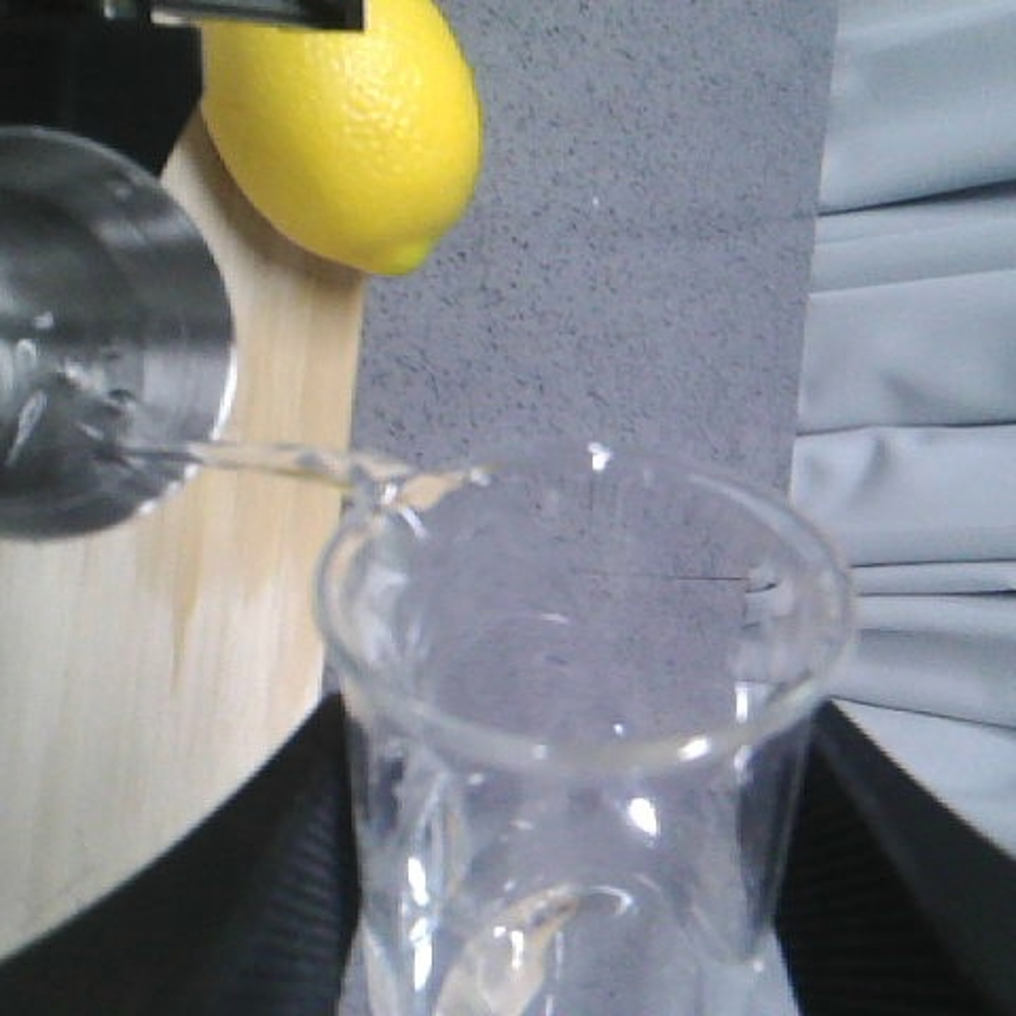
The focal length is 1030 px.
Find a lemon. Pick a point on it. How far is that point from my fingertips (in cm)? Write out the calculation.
Where the fingertips would meet: at (590, 767), depth ≈ 11.7 cm
Lemon: at (348, 132), depth ≈ 23.9 cm
Ahead = object depth - fingertip depth = 23.9 - 11.7 = 12.2 cm
Right of the fingertips ≈ -5.5 cm
Down from the fingertips ≈ -11.3 cm
Distance = √(ahead² + right² + down²) = √(12.2² + (-5.5)² + (-11.3)²) = 17.5 cm
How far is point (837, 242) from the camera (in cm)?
57.5
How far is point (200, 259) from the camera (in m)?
0.129
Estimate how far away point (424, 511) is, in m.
0.104
